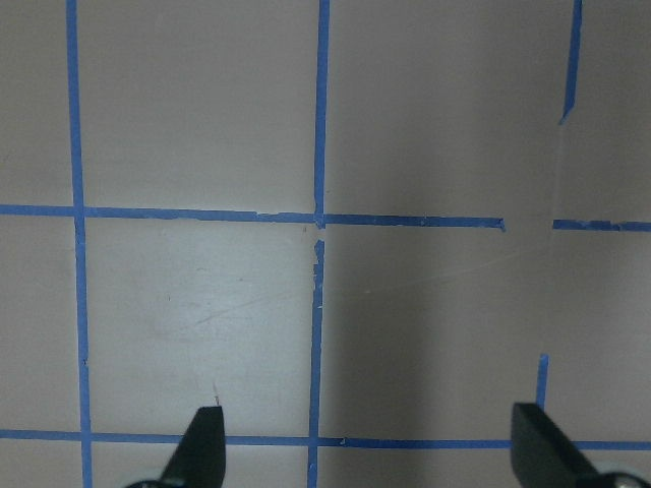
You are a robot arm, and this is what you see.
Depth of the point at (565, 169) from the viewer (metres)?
0.468 m
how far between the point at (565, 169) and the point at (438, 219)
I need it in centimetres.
13.4 cm
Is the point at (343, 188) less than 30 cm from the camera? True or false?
False
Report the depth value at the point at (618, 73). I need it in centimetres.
45.7 cm
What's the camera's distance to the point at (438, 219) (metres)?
0.473 m
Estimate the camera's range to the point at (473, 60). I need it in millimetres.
454 mm
